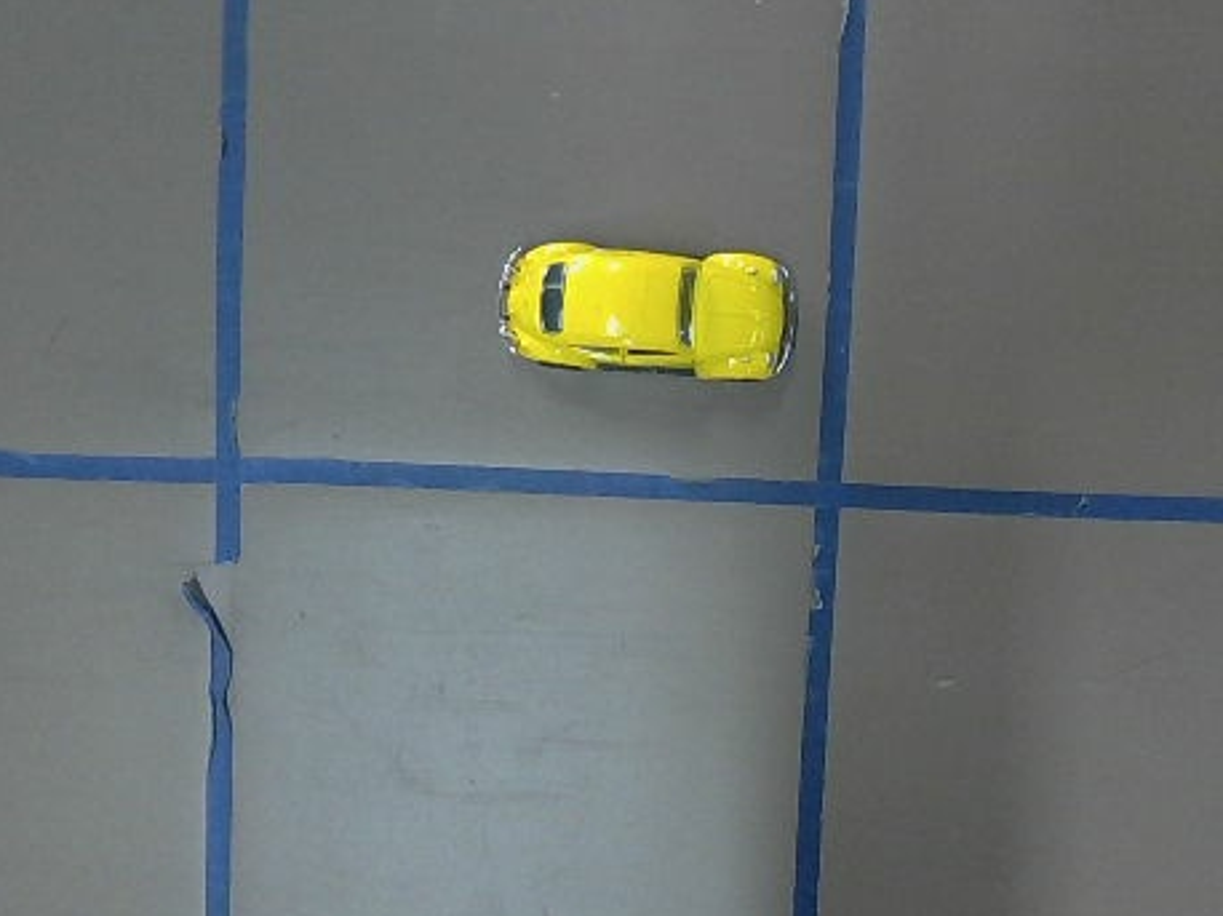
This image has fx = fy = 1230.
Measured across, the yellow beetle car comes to 4cm.
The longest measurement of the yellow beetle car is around 11cm.
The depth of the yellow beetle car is 45cm.
